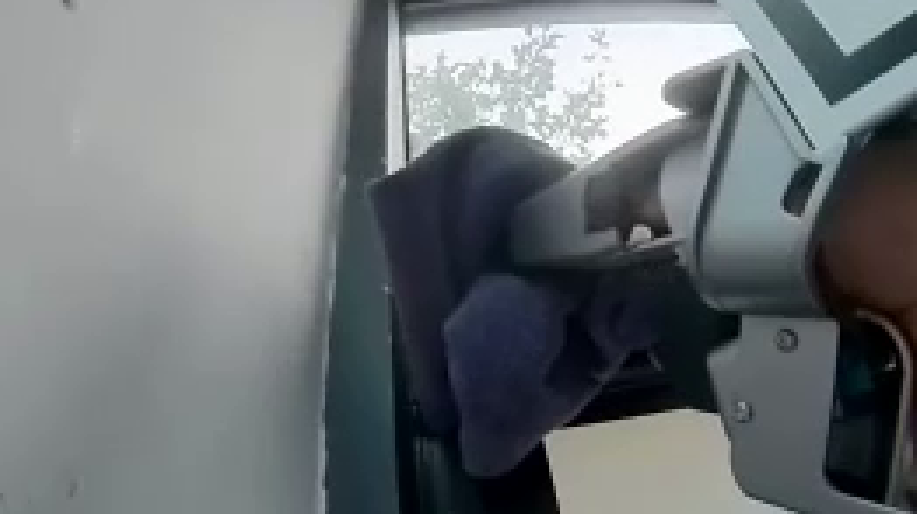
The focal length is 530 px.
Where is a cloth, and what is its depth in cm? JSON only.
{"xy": [502, 351], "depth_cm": 18.2}
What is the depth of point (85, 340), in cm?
8.6
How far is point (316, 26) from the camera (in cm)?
33.5
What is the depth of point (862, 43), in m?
0.083
